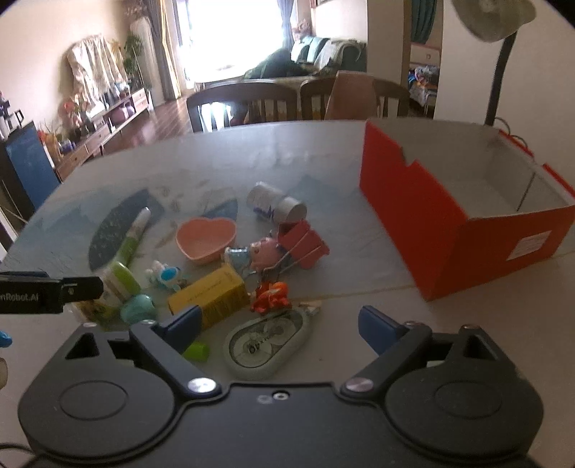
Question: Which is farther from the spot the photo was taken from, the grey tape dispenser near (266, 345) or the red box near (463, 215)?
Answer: the grey tape dispenser

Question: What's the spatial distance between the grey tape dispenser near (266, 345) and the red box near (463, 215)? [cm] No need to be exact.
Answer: 19 cm

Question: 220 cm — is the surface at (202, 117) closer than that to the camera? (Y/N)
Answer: Y

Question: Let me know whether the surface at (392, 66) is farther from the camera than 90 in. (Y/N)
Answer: N

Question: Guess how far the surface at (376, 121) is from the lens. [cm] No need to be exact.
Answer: 30 cm

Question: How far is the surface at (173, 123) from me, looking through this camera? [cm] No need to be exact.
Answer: 310 cm

